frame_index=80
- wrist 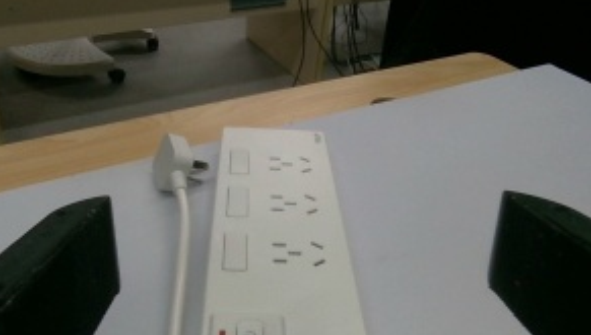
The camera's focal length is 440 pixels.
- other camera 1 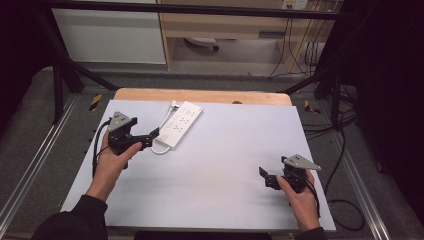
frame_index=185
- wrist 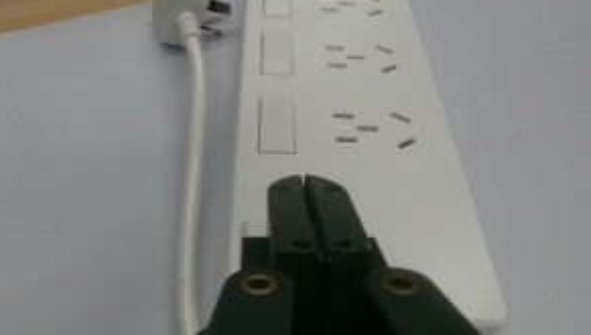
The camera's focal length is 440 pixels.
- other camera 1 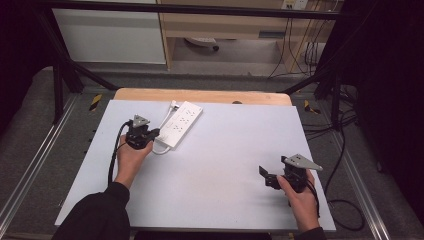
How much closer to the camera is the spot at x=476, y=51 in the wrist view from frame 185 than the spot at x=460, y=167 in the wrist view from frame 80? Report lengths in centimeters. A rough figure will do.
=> 14 centimetres
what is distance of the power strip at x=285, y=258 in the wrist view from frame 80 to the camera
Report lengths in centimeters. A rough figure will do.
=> 26 centimetres
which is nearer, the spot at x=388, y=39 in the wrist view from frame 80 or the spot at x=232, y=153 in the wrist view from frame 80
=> the spot at x=232, y=153 in the wrist view from frame 80
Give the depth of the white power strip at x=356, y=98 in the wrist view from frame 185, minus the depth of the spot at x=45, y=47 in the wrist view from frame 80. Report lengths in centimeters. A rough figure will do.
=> -149 centimetres
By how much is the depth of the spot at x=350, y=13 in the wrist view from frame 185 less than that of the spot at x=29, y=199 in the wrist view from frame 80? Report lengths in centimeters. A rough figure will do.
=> 8 centimetres
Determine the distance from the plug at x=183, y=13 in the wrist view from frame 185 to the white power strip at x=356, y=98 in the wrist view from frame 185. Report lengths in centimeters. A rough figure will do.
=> 10 centimetres
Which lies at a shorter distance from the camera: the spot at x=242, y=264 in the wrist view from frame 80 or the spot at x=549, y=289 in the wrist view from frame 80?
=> the spot at x=549, y=289 in the wrist view from frame 80
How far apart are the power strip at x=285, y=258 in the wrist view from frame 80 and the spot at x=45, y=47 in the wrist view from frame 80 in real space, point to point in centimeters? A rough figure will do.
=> 181 centimetres
